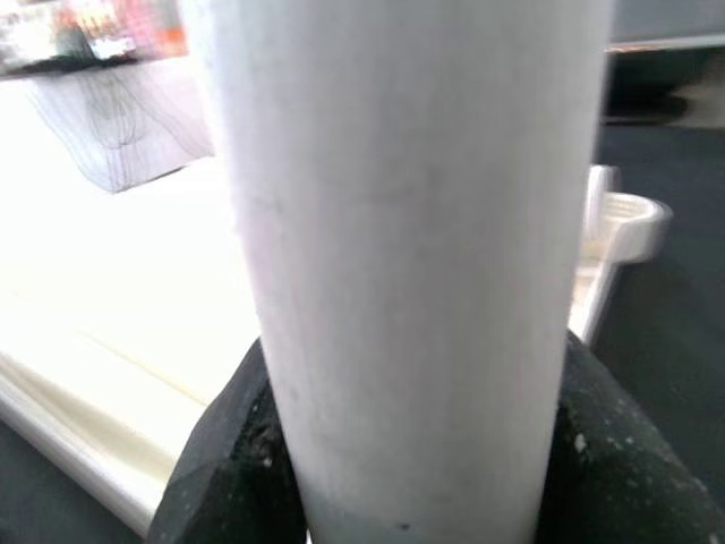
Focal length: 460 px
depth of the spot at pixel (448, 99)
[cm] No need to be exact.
Around 4 centimeters.

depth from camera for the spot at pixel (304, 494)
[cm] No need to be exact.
Roughly 6 centimeters from the viewpoint.

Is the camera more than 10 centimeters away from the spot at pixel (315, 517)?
No.

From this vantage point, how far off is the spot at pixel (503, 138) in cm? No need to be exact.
Roughly 4 centimeters from the viewpoint.

